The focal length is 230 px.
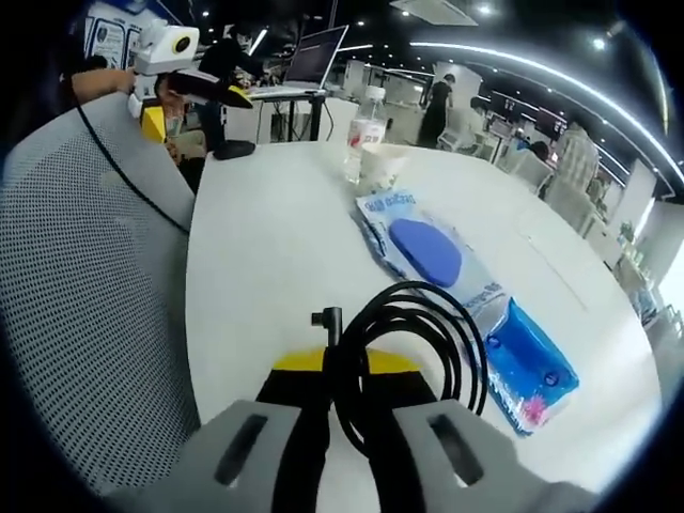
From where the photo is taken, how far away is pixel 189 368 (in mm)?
127

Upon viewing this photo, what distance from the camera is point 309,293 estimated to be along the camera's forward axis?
20.5cm

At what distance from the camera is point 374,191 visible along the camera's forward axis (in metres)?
0.34

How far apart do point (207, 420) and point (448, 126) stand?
3331 millimetres

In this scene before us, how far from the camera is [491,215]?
416 millimetres

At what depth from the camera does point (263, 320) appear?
0.18 m

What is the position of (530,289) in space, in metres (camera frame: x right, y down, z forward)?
(0.285, 0.057, 0.258)

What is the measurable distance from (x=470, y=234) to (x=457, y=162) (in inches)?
19.87

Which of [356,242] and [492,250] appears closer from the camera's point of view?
[356,242]

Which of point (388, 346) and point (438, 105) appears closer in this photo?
point (388, 346)

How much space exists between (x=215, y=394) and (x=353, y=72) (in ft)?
20.53

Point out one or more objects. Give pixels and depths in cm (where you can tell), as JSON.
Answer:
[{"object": "laptop", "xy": [315, 59], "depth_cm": 53.8}, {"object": "coiled black cable", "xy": [412, 326]}, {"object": "wipes pack", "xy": [428, 251], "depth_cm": 25.9}]

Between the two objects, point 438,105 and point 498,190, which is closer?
point 498,190

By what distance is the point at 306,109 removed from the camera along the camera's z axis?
151.9 centimetres

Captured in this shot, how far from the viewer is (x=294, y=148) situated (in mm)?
507

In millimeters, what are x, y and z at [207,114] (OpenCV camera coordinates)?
(-1071, -1067, 1271)

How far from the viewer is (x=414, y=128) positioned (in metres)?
3.81

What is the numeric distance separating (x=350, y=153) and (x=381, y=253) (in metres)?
0.21
